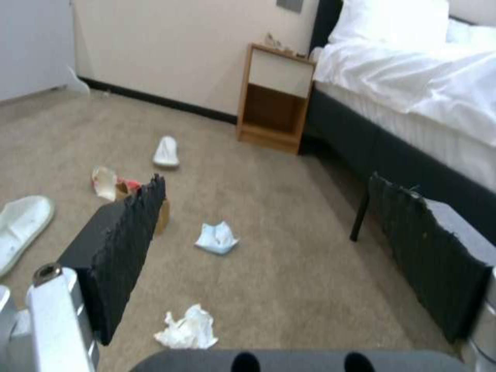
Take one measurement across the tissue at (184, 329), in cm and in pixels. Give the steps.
Real size ≈ 11.8 cm
Edges: (154, 336), (212, 324)
Apparent size = √((212 − 154)² + (336 − 324)²) = 59 px
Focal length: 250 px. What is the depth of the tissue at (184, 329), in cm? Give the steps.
Depth = focal length × real size ÷ apparent size = 250 × 11.8 ÷ 59 = 50.0 cm
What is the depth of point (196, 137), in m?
1.46
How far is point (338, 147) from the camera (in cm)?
117.5
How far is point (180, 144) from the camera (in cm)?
132.0
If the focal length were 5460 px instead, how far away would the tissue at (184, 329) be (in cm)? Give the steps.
Depth = focal length × real size ÷ apparent size = 5460 × 11.8 ÷ 59 = 1092.0 cm
